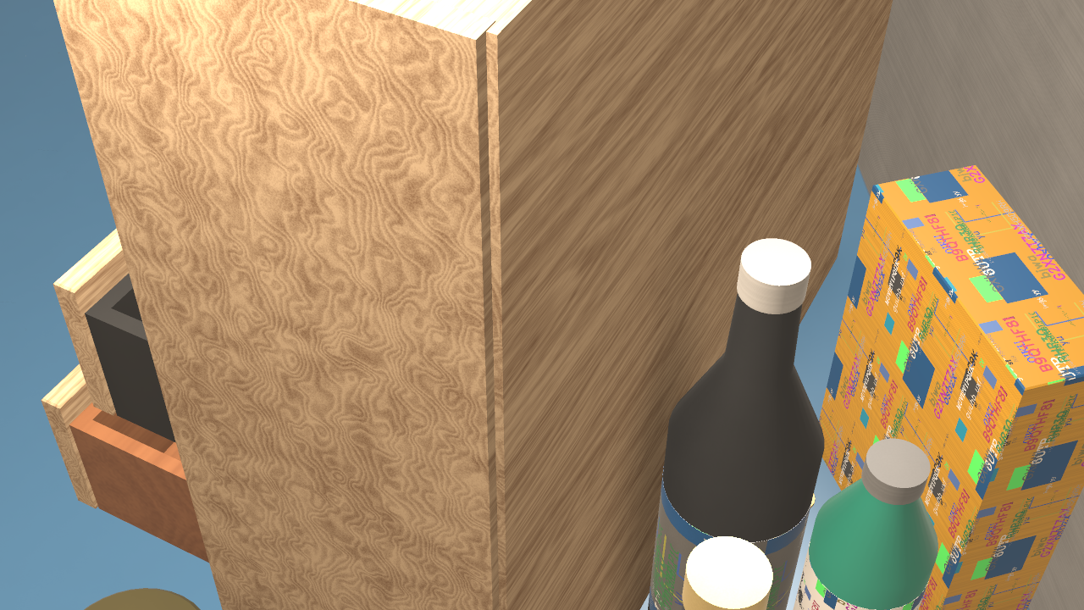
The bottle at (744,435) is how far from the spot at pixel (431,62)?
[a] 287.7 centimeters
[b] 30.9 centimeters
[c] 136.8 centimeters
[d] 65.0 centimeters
[b]
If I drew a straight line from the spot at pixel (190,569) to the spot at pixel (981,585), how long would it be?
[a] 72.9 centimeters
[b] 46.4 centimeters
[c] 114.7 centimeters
[b]
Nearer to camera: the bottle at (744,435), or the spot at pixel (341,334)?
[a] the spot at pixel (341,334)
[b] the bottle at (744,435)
[a]
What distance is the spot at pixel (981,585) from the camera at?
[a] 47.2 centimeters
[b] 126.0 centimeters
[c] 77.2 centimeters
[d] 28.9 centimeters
[c]
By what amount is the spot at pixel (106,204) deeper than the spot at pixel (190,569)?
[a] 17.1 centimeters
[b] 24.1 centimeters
[b]
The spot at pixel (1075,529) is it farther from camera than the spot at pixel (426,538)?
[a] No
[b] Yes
[b]
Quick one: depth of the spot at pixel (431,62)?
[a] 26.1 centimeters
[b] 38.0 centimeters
[b]
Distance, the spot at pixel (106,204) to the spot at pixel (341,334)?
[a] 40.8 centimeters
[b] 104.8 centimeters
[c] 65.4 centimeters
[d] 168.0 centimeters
[c]
